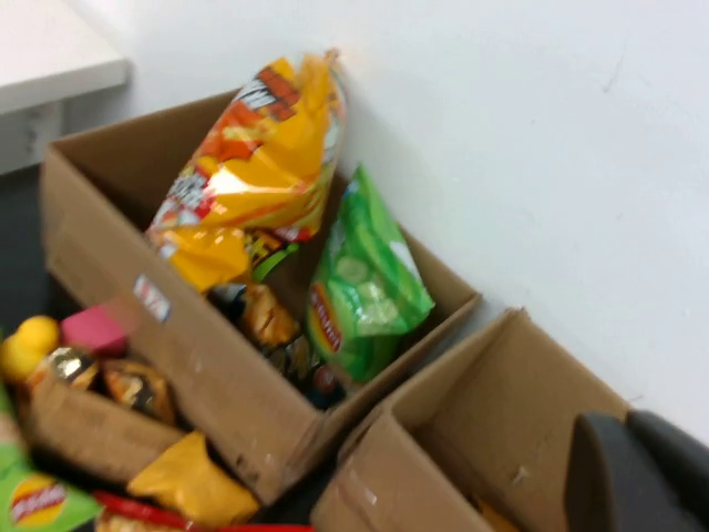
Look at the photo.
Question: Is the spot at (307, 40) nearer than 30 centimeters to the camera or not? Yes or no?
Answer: No

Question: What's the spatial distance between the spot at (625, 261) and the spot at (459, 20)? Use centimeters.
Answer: Somewhere around 21.2 centimeters.

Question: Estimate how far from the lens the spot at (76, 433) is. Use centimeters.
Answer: Around 50.0 centimeters.

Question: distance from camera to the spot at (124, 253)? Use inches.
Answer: 19.7 inches, roughly.

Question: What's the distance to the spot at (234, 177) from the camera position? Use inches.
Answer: Its depth is about 18.9 inches.

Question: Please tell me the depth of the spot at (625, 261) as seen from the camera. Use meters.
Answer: Depth: 0.486 meters.

